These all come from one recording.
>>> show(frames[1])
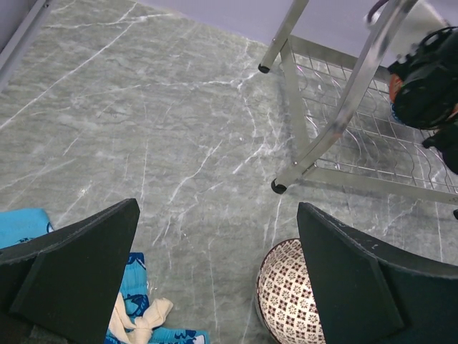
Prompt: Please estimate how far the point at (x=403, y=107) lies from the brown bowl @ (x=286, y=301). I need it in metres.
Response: 0.257 m

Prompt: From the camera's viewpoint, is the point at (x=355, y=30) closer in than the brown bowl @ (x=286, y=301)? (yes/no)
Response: no

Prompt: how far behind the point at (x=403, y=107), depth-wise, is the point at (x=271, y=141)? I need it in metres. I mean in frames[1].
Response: 0.147 m

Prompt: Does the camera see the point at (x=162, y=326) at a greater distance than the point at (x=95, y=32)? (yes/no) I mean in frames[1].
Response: no

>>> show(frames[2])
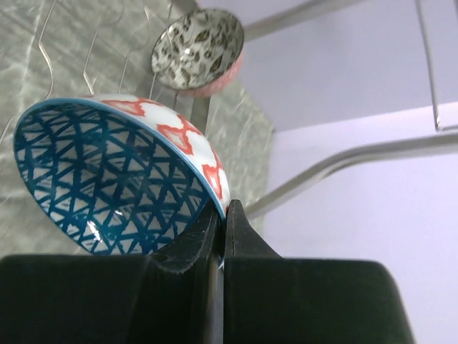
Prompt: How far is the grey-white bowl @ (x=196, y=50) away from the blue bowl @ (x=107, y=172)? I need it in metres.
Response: 0.250 m

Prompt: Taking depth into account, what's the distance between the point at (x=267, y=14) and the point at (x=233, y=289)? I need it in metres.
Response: 0.507 m

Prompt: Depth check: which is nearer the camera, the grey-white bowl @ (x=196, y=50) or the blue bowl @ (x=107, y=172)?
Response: the blue bowl

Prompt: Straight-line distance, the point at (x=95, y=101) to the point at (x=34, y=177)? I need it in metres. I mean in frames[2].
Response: 0.077 m

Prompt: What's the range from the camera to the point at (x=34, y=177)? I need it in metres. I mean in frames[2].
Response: 0.154 m

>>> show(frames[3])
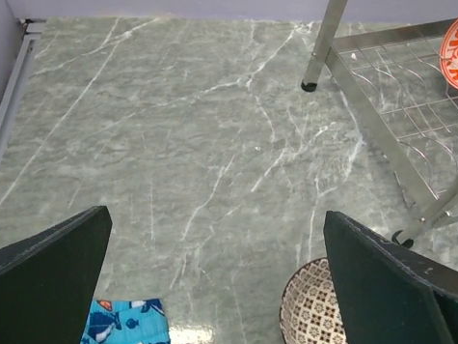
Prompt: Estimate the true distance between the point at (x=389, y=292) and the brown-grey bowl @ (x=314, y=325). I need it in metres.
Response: 0.318 m

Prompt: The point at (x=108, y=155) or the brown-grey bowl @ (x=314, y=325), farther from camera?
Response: the point at (x=108, y=155)

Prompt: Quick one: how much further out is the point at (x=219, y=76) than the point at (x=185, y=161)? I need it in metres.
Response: 0.086 m

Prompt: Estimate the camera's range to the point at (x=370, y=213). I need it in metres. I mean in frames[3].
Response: 0.460 m

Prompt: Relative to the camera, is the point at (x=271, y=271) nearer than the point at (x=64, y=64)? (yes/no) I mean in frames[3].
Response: yes

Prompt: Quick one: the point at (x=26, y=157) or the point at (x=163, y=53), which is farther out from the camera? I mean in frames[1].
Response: the point at (x=163, y=53)

